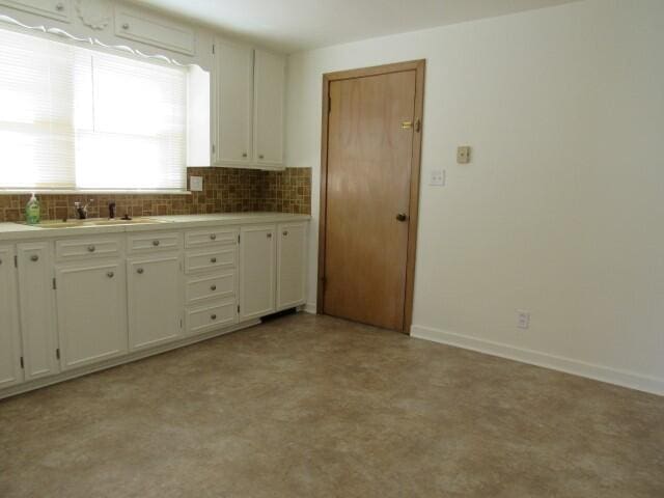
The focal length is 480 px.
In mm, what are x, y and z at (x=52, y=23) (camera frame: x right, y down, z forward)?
(-1579, -1274, 2699)

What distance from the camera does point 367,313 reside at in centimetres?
397

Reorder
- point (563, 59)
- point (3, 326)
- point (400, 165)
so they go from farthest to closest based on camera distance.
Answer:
point (400, 165) → point (563, 59) → point (3, 326)

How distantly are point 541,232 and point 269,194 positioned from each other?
2.47 meters

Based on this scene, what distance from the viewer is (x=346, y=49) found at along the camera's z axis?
152 inches

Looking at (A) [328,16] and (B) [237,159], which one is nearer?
(A) [328,16]

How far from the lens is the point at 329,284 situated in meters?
4.18

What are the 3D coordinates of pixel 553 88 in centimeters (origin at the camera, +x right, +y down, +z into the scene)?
(138, -100, 299)

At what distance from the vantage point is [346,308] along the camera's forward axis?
161 inches

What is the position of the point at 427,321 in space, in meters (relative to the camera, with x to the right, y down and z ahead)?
(0.73, 0.55, 3.66)

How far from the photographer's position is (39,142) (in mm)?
2988

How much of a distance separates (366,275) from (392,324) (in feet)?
1.47

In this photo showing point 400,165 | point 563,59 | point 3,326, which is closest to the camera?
point 3,326

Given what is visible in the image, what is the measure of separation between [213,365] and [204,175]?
5.63 feet

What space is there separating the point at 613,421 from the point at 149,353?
2.75 m

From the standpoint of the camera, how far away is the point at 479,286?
339 centimetres

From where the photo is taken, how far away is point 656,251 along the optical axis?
275 cm

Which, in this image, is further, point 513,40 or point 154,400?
point 513,40

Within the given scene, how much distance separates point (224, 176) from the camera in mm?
4223

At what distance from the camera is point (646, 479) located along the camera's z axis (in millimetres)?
1987

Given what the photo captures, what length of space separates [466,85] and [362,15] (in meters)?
0.85

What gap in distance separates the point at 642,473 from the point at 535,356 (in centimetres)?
119

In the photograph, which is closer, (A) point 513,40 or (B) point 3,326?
(B) point 3,326
